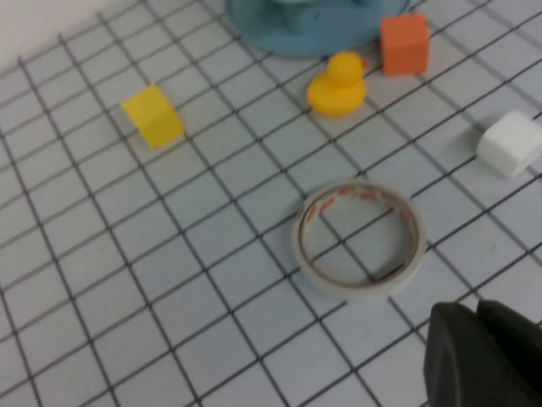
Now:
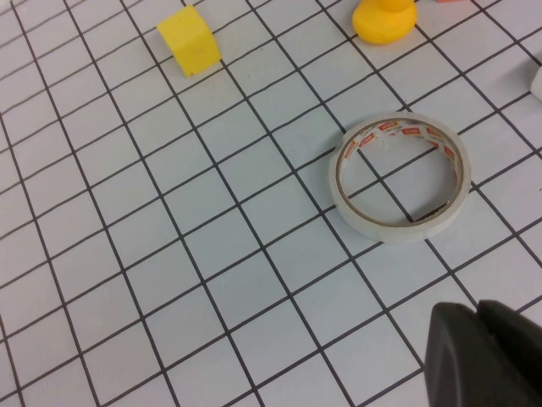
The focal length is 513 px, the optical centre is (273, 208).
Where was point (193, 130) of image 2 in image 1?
[159, 199]
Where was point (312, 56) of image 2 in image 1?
[271, 128]
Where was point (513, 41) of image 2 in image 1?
[456, 111]
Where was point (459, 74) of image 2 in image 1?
[409, 141]
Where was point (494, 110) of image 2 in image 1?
[443, 174]
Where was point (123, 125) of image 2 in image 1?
[89, 196]
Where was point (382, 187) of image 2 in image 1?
[344, 249]
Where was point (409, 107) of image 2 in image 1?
[364, 172]
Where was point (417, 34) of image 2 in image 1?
[367, 106]
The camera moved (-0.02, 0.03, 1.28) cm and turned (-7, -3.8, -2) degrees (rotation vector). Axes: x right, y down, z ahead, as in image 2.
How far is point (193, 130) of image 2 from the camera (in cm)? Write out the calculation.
In image 1: (159, 199)
Lens distortion: small
With the camera's turn undone = (159, 199) rotated by (7, 3.8, 2) degrees = (195, 133)
Shift in y = 133 - 130 = 3 px, too small to triangulate
Estimated depth: about 41.1 cm
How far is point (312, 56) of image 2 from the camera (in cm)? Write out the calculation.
In image 1: (271, 128)
Lens distortion: small
With the camera's turn undone = (271, 128) rotated by (7, 3.8, 2) degrees = (310, 63)
Shift in y = 63 - 56 = 7 px, too small to triangulate
Estimated depth: about 41.7 cm
